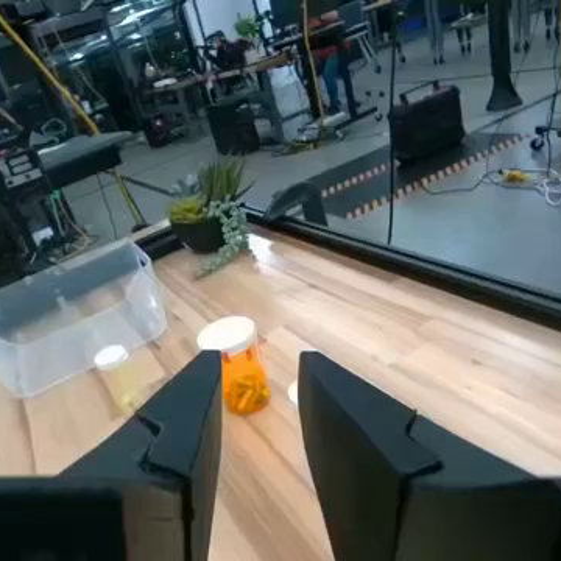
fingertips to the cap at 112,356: 37.1 cm
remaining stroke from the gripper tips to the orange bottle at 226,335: 25.4 cm
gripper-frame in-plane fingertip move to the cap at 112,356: Left 10.8 cm / down 16.8 cm
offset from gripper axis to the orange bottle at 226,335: Left 0.5 cm / down 11.8 cm
